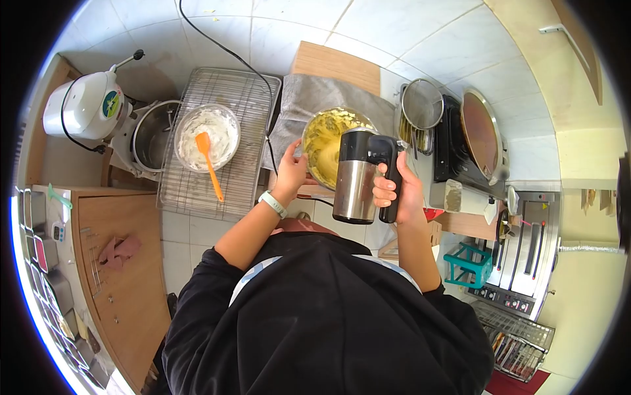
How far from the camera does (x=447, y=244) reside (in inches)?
71.09

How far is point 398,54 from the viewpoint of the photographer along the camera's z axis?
510mm

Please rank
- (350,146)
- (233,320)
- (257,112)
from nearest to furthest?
1. (233,320)
2. (350,146)
3. (257,112)

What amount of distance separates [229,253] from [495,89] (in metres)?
1.140

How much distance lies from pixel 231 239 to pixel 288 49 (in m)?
0.650

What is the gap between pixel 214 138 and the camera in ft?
2.000

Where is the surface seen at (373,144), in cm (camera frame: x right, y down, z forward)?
(9.2, -10.6, 35.0)

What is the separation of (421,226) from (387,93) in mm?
534

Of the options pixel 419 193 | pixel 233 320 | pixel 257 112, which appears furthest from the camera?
pixel 257 112

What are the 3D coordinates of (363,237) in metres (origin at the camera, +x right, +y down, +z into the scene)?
(0.296, 0.250, 1.449)

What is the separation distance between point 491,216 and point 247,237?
131.5 centimetres

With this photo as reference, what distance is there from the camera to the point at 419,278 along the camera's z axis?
0.333 metres

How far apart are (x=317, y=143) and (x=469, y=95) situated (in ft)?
2.124

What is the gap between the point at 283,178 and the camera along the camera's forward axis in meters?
0.392

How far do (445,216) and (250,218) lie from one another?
4.784 ft

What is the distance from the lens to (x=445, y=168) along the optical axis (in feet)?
2.043

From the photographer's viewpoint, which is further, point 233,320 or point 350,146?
point 350,146

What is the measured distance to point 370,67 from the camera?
59.3cm

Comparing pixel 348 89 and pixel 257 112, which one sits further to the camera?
pixel 257 112

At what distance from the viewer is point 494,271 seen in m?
1.530

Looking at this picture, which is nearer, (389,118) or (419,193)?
(419,193)

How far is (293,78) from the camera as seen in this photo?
493mm

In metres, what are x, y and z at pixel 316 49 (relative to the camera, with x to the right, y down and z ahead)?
(-0.023, -0.512, 0.532)
